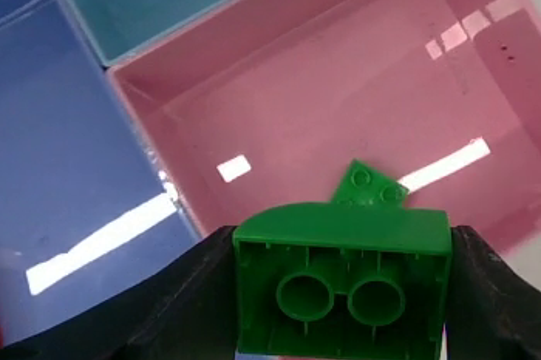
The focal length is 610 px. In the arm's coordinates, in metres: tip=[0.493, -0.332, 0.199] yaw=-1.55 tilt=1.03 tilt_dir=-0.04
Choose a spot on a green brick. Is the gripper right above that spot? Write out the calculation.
Green brick: at (339, 280)
Spot straight below the gripper: (336, 242)
Error right in the picture ≈ -0.001 m
Error up in the picture ≈ -0.009 m
Picture right, in the arm's axes = (cos(yaw), sin(yaw)) = (cos(-1.55), sin(-1.55)) = (0.021, -1.000)
Picture up, in the arm's axes = (-sin(yaw), cos(yaw)) = (1.000, 0.021)
Move = error right · picture right + error up · picture up = -0.001 · (0.021, -1.000) + (-0.009) · (1.000, 0.021) = (-0.009, 0.001) m
Target = tip + move = (0.493, -0.332) + (-0.009, 0.001) = (0.484, -0.331) m
Length of the move = √((-0.009)² + 0.001²) = 0.009 m
Lined up (within 0.02 m)? 0.009 < 0.02, so yes
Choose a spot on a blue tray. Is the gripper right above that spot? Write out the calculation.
Blue tray: at (10, 159)
Spot straight below the gripper: (336, 242)
Error right in the picture ≈ -0.158 m
Error up in the picture ≈ 0.045 m
Picture right, in the arm's axes = (cos(yaw), sin(yaw)) = (cos(-1.55), sin(-1.55)) = (0.021, -1.000)
Picture up, in the arm's axes = (-sin(yaw), cos(yaw)) = (1.000, 0.021)
Move = error right · picture right + error up · picture up = -0.158 · (0.021, -1.000) + 0.045 · (1.000, 0.021) = (0.042, 0.159) m
Target = tip + move = (0.493, -0.332) + (0.042, 0.159) = (0.535, -0.173) m
Length of the move = √(0.042² + 0.159²) = 0.164 m
Lined up (within 0.02 m)? 0.164 ≥ 0.02, so no
